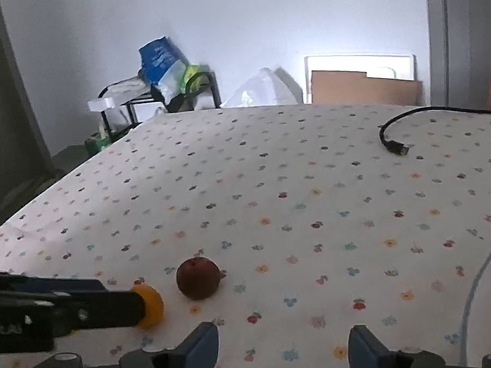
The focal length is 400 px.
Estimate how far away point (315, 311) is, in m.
0.213
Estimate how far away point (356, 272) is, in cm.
23.2
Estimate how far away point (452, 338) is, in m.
0.182
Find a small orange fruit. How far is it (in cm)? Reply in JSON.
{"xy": [152, 299], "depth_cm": 21.6}
